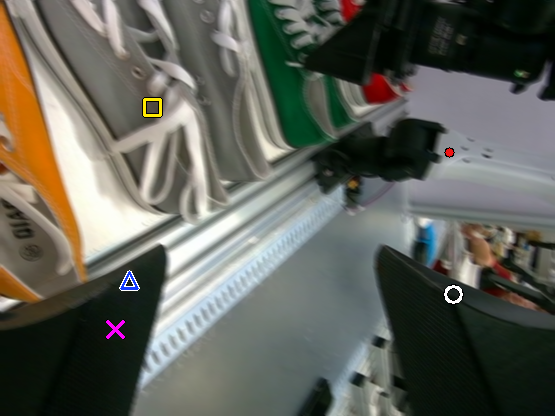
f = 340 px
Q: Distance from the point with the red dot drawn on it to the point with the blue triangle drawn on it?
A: Around 471 millimetres
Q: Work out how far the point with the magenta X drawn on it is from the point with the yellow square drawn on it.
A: Around 203 millimetres
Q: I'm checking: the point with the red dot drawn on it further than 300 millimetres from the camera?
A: Yes
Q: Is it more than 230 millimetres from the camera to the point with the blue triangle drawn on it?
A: No
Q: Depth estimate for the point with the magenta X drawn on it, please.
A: Around 95 millimetres
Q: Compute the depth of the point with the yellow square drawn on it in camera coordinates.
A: Around 258 millimetres
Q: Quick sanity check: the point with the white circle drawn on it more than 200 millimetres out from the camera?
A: No
